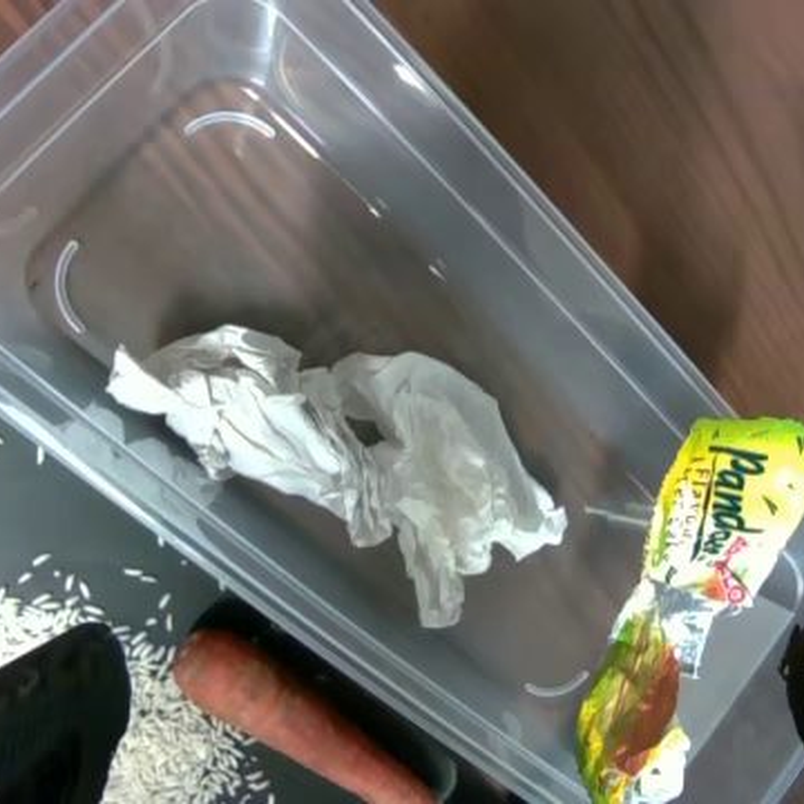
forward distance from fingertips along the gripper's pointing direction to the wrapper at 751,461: 12.7 centimetres
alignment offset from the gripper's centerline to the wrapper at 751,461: 9.5 centimetres right / 4.5 centimetres down
